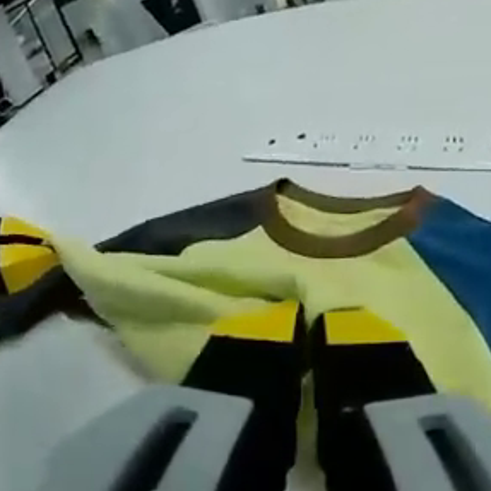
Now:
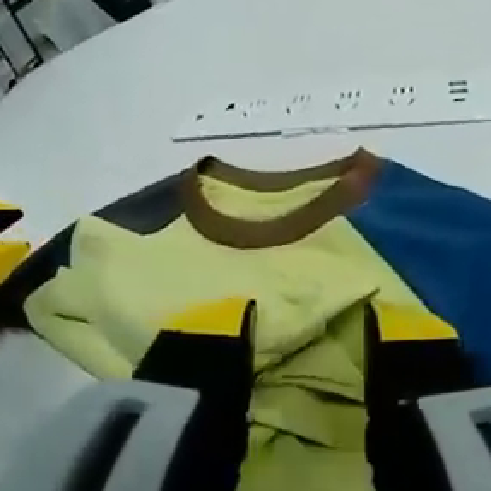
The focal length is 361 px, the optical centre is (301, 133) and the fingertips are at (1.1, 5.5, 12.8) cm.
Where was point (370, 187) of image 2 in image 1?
[426, 217]
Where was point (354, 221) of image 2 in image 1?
[414, 243]
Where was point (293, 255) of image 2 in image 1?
[358, 267]
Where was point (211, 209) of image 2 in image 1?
[287, 223]
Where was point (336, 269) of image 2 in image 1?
[395, 281]
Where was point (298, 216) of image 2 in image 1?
[365, 235]
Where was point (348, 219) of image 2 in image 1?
[408, 241]
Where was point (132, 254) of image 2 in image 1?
[211, 254]
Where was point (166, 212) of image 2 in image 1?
[243, 223]
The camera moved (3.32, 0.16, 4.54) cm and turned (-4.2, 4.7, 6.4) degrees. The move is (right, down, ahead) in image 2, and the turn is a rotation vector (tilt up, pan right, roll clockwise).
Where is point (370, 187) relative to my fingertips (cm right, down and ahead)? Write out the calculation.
In image 1: (426, 217)
Lens distortion: too large to triangulate
Depth by eye: about 20.1 cm
Right of the camera = (x - centre x) * depth / focal length = (370 - 301) * 20.1 / 361 = 3.8 cm
Down from the camera = (y - centre y) * depth / focal length = (187 - 133) * 20.1 / 361 = 3.0 cm
Offset = (right, down, depth) - fingertips = (3.8, 3.0, 20.1) - (1.1, 5.5, 12.8) = (2.7, -2.5, 7.3) cm
Between the fingers? no
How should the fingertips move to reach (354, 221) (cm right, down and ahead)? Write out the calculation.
In image 1: (414, 243)
Lens distortion: too large to triangulate
Depth by eye: about 18.6 cm
Right of the camera: about 2.8 cm
Down from the camera: about 4.7 cm
Offset = (right, down, depth) - fingertips = (2.8, 4.7, 18.6) - (1.1, 5.5, 12.8) = (1.7, -0.8, 5.8) cm
Between the fingers? no
